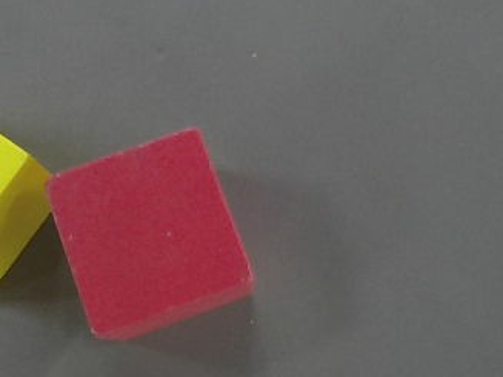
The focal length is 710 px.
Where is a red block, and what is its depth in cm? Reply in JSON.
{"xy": [145, 225], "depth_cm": 20.7}
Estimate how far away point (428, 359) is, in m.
0.253
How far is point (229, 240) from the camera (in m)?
0.207
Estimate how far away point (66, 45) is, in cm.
27.0
